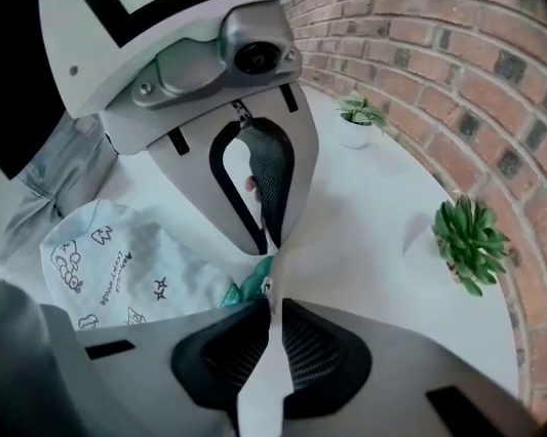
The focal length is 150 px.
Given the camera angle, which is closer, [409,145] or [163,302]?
[163,302]

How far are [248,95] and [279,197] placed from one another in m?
0.073

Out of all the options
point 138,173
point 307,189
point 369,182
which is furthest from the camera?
point 138,173

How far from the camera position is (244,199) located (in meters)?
0.167

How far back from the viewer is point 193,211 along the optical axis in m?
0.160

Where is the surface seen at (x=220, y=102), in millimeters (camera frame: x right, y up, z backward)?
(-31, 68, -76)

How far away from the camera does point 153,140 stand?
71 mm

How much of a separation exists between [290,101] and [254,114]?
0.098ft

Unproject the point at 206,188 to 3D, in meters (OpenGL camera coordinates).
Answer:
(-0.044, 0.020, -0.097)

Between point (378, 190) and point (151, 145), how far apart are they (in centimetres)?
23.0

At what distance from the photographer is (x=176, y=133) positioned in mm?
78

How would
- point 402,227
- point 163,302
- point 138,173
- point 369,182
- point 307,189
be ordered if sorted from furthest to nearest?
point 138,173 → point 369,182 → point 402,227 → point 307,189 → point 163,302

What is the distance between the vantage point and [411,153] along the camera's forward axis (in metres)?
0.236

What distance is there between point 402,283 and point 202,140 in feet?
0.639

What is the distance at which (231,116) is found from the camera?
85 mm

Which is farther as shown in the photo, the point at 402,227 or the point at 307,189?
the point at 402,227

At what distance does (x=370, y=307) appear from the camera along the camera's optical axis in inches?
3.96

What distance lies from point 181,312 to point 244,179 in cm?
15.4

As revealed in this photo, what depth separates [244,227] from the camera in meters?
0.112

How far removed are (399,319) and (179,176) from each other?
0.198 meters

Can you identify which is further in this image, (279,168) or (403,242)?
(403,242)

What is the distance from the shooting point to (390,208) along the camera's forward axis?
158 millimetres

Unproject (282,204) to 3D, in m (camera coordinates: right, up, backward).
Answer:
(0.007, 0.011, -0.116)
